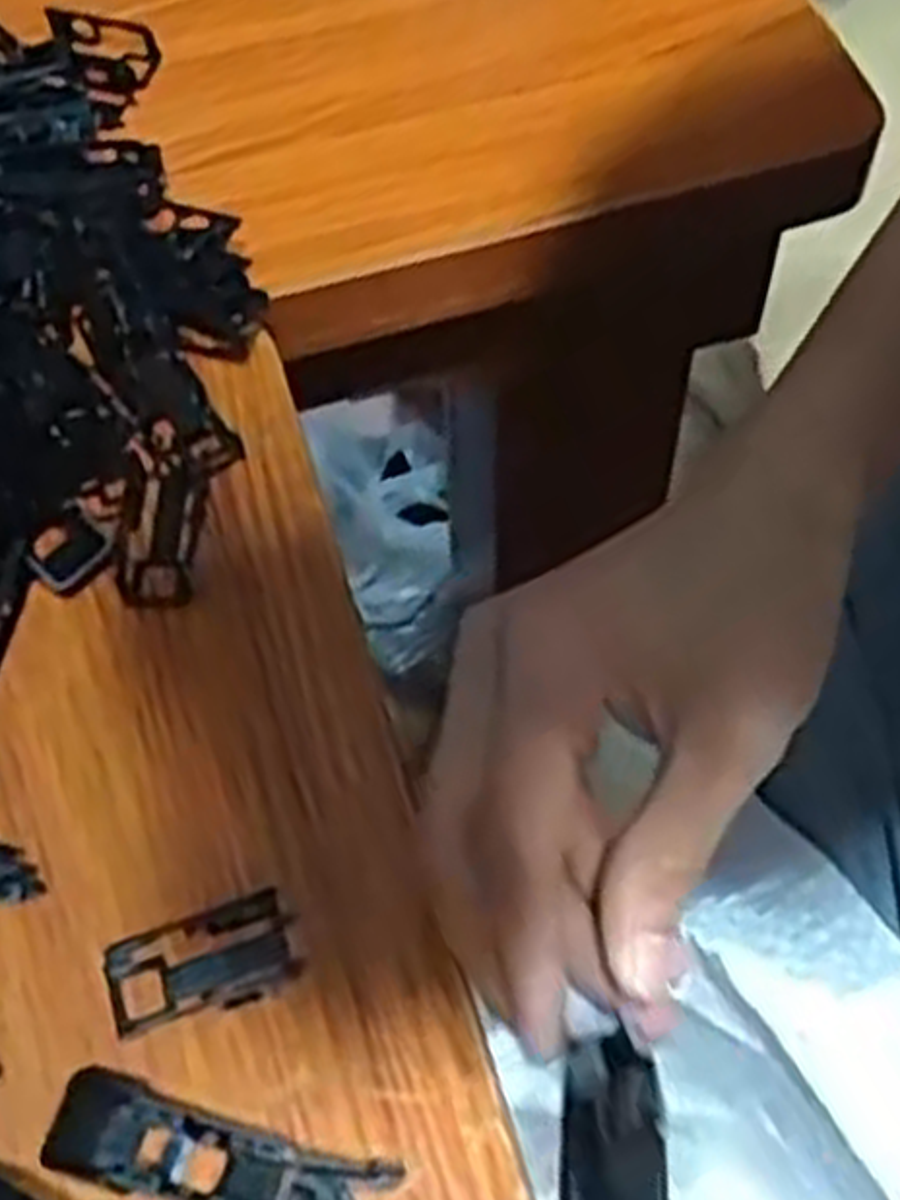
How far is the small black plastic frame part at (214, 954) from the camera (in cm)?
31.9
